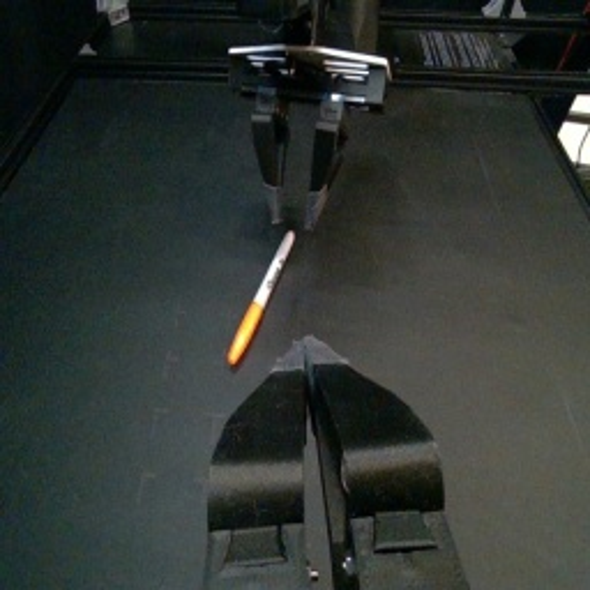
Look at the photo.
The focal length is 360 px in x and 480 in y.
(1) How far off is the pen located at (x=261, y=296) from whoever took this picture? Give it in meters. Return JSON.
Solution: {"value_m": 0.366}
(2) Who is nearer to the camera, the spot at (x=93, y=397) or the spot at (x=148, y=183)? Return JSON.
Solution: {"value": "spot at (x=93, y=397)"}
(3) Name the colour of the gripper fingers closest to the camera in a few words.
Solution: Black with grey tips
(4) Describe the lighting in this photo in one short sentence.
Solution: The scene is dimly lit.
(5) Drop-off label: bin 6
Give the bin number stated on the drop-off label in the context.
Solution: Bin 6
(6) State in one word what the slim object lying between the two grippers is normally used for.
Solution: Writing
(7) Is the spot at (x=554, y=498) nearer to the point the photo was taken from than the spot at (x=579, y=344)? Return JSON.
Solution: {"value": true}
